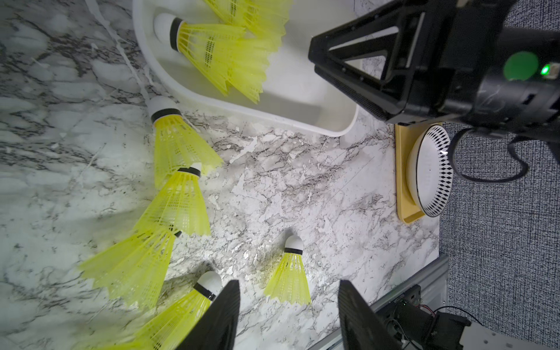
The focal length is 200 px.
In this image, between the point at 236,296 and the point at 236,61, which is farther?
the point at 236,61

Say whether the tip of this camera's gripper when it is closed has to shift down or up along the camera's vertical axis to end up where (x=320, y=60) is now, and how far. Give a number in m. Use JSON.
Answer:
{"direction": "up", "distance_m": 0.131}

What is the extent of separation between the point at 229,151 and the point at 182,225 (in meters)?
0.097

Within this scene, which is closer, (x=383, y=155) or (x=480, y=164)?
(x=383, y=155)

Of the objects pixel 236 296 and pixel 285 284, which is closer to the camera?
pixel 236 296

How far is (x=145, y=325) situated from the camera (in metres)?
0.184

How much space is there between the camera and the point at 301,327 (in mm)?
312

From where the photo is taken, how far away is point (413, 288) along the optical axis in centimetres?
49.6

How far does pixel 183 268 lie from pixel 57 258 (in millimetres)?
100

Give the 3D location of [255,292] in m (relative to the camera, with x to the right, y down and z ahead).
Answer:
(-0.040, 0.145, 0.265)

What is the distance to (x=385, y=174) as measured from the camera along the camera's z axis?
1.382 feet

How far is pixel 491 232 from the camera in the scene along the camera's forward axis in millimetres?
553

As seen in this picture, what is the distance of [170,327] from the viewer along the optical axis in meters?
0.183

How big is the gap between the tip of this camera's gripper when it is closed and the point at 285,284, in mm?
166

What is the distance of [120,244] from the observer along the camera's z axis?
0.537 feet

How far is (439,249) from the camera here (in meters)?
0.658

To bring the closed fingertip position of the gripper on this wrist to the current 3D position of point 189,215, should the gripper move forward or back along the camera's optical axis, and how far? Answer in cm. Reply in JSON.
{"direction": "forward", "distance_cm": 8.0}

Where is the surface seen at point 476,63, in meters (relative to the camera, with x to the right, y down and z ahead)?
(0.096, -0.055, 0.098)

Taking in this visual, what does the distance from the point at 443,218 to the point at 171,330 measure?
0.780m

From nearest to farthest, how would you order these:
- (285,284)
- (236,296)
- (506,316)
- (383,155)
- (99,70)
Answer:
(236,296) < (99,70) < (285,284) < (383,155) < (506,316)

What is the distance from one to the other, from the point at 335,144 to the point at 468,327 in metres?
0.373

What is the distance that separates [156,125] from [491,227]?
32.03 inches

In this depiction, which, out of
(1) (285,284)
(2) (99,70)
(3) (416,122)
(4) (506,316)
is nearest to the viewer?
(3) (416,122)

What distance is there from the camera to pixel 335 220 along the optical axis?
1.132 ft

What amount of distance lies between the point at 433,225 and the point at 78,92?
75.2 cm

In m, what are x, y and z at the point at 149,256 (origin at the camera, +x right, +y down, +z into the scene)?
(-0.115, 0.062, 0.166)

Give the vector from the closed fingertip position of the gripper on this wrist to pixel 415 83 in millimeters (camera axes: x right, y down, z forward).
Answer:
(73, -100, 15)
